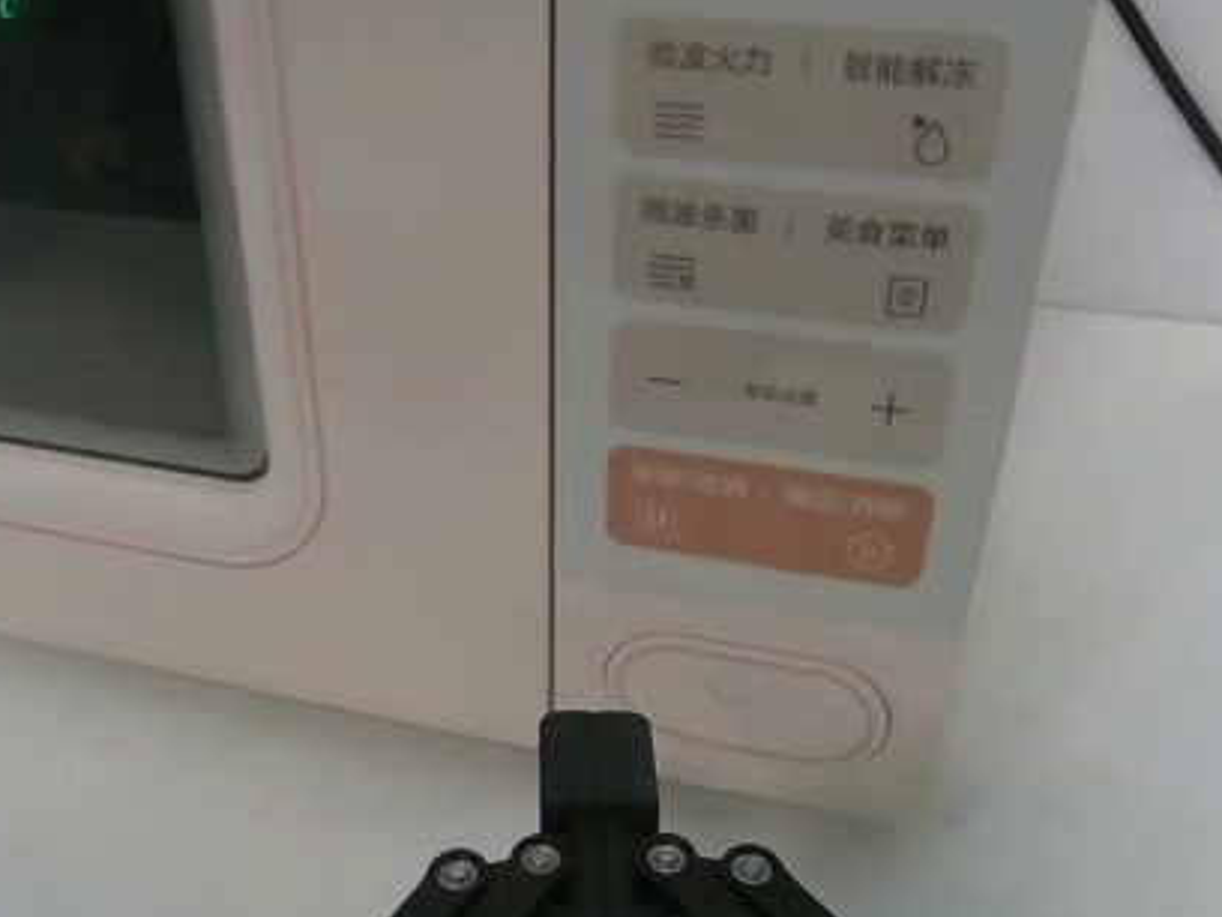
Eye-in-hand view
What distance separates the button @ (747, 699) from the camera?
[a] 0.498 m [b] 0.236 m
b
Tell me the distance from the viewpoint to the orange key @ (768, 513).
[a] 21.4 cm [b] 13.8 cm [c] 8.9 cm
a
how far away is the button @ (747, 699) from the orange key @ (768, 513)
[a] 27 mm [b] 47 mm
b
